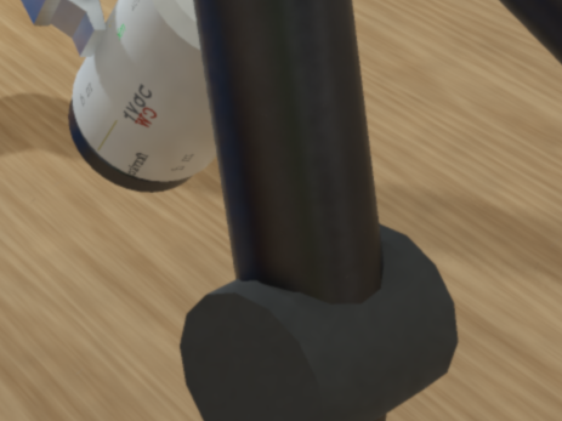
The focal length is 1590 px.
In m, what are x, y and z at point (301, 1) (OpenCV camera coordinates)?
(0.007, -0.070, 0.530)

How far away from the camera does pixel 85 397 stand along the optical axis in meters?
0.811

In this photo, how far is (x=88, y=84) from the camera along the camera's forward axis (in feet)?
2.350

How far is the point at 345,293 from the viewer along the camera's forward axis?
1.852 ft

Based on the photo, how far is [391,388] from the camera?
577 millimetres

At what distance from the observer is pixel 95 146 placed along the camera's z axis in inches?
28.67

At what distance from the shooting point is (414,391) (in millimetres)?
596

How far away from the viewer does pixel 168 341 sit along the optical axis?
0.861m

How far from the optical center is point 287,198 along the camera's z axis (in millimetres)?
550

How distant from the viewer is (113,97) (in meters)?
0.698
